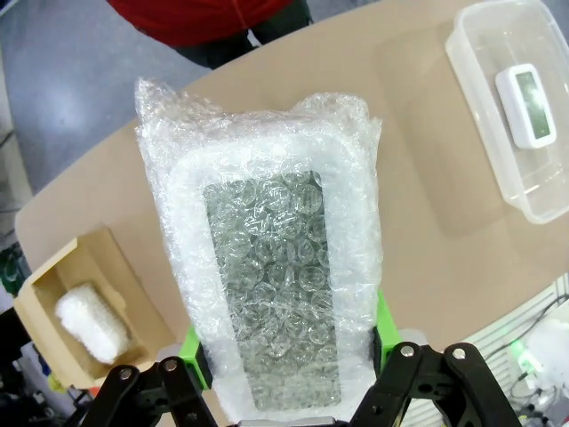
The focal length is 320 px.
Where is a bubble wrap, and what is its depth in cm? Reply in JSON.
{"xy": [265, 195], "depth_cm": 10.1}
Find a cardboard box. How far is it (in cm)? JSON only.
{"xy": [92, 258], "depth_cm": 43.7}
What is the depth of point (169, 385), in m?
0.09
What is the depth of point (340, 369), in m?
0.12
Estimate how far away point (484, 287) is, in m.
0.49
